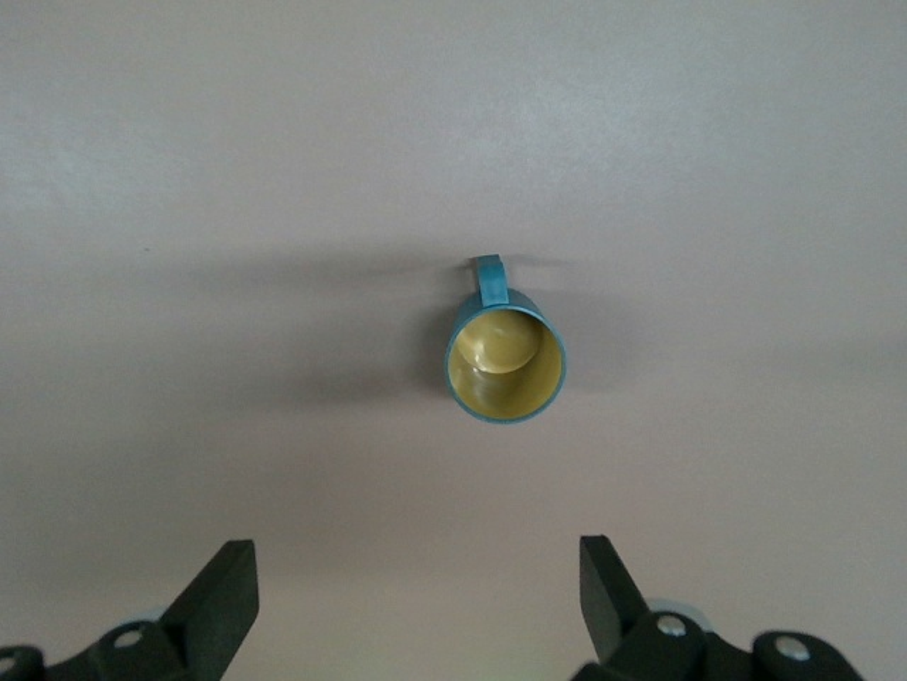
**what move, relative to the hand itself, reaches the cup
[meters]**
To get to the cup: 0.054 meters to the right, 0.009 meters up and 0.296 meters forward.

